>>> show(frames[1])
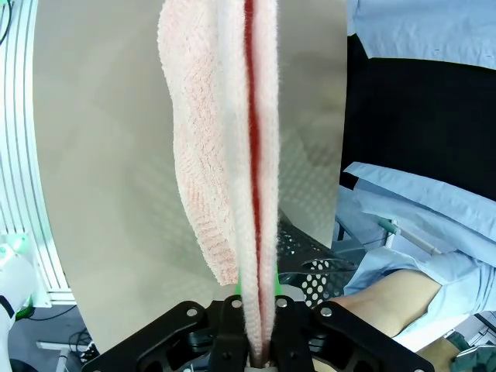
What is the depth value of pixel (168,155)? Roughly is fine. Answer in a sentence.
Pixel (168,155) sits 47 cm from the camera.

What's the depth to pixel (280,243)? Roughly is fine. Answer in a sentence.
From where the picture was taken, pixel (280,243) is about 44 cm away.

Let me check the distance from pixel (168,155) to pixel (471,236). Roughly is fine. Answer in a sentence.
The real-world distance between pixel (168,155) and pixel (471,236) is approximately 50 cm.

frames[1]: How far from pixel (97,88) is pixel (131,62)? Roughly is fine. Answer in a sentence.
The segment joining pixel (131,62) and pixel (97,88) has a length of 7 cm.

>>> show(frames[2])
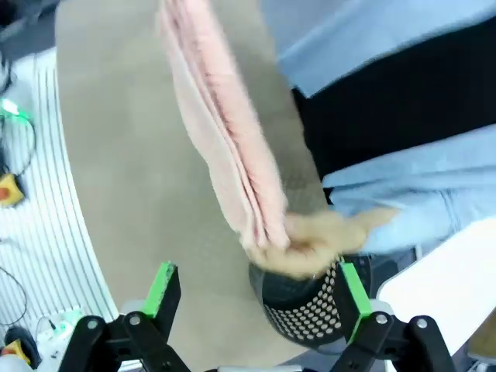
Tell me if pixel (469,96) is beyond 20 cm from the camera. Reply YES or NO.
YES

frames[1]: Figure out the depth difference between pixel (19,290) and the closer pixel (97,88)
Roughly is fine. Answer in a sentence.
Pixel (19,290) is farther from the camera than pixel (97,88) by 10 cm.

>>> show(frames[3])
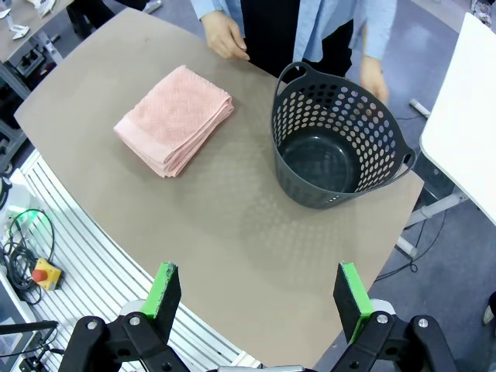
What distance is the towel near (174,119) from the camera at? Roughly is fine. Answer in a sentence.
The towel near (174,119) lies at roughly 63 cm from the camera.

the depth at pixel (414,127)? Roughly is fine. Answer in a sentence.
Seen from the camera, pixel (414,127) lies at a depth of 170 cm.

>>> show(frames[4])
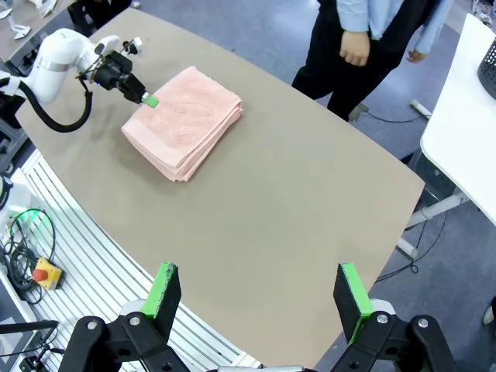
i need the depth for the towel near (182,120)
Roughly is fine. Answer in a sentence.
The towel near (182,120) lies at roughly 63 cm from the camera.

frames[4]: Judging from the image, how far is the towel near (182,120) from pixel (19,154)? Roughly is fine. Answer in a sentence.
As the crow flies, the towel near (182,120) to pixel (19,154) is 197 cm.

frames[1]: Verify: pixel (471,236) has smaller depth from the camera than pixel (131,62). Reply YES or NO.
YES

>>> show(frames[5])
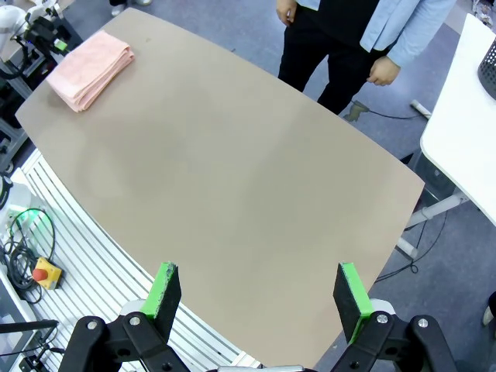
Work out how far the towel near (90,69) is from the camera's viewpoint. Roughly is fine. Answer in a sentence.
The distance from the camera to the towel near (90,69) is 70 cm.

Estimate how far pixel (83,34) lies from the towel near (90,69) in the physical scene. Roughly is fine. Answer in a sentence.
The real-world distance between the towel near (90,69) and pixel (83,34) is approximately 194 cm.

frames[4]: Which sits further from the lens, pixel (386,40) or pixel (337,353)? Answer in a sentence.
From the camera's viewpoint, the farther of pixel (337,353) and pixel (386,40) is pixel (337,353).

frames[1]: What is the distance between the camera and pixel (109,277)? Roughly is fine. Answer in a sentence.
The range from the camera to pixel (109,277) is 50 cm.

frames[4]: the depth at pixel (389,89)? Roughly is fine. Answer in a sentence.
Measured from the camera, pixel (389,89) is 180 cm away.

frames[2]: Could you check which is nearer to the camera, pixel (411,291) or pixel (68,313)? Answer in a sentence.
Of pixel (411,291) and pixel (68,313), the one in front from the camera's view is pixel (68,313).

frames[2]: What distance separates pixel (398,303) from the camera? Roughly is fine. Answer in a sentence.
Pixel (398,303) lies at roughly 78 cm from the camera.

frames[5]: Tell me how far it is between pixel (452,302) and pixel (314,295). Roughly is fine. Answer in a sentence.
Pixel (314,295) lies at a distance from pixel (452,302) of about 150 cm.

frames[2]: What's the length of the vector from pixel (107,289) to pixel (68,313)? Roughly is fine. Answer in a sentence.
A string stretched from pixel (107,289) to pixel (68,313) would measure 16 cm.

